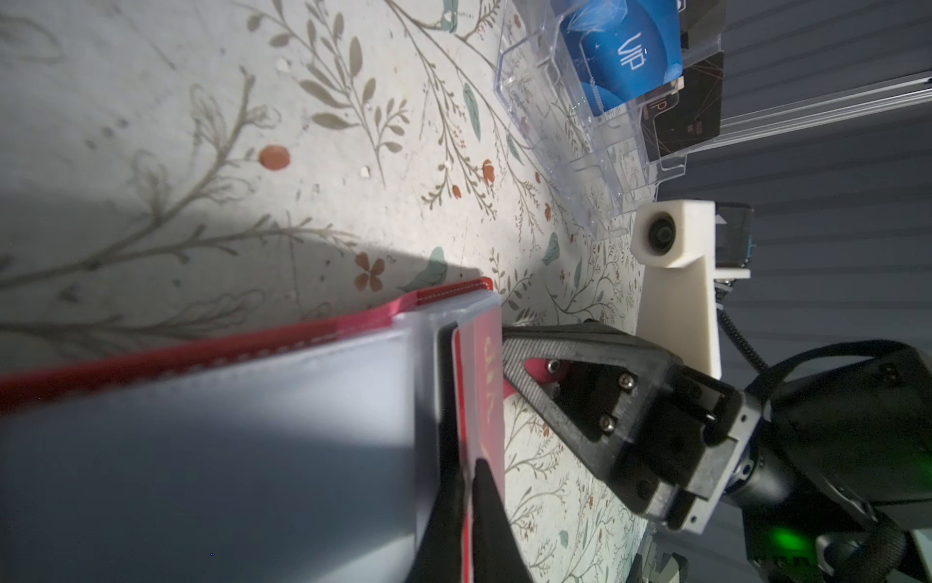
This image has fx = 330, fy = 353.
### gripper-frame offset to the blue VIP card located at (619, 35)?
right by 85 millimetres / up by 125 millimetres / forward by 158 millimetres

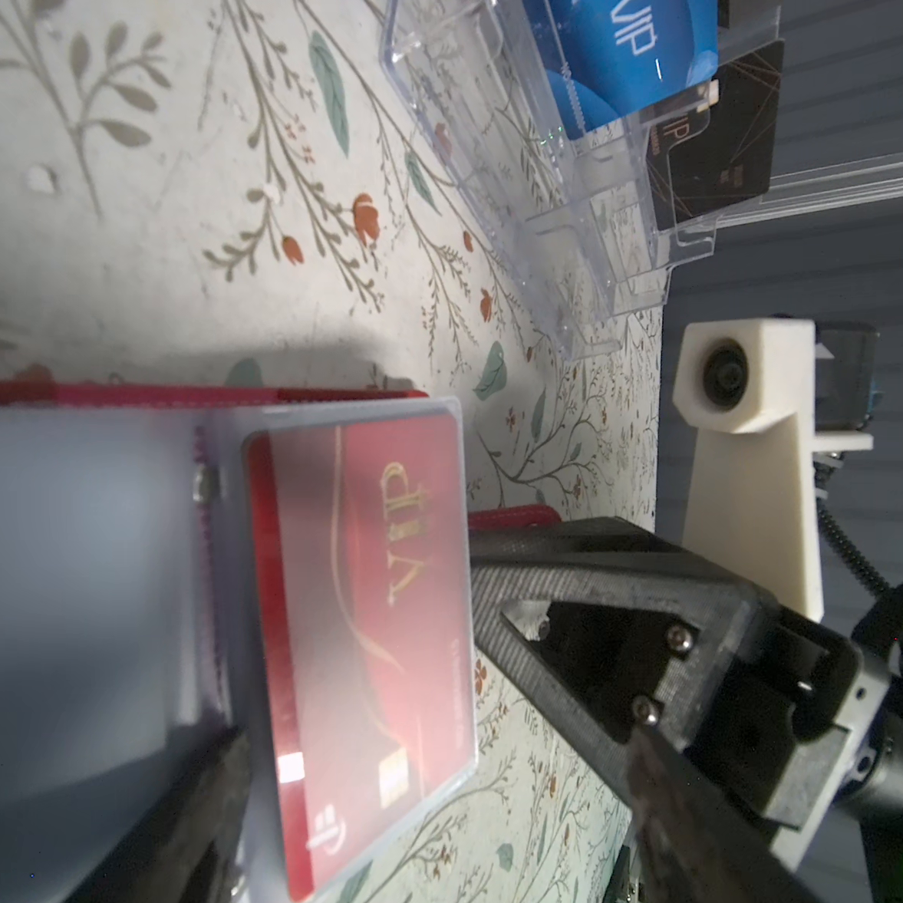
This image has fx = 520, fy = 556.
### gripper-frame offset to the red VIP card located at (354, 490)?
left by 16 millimetres / up by 35 millimetres / forward by 30 millimetres

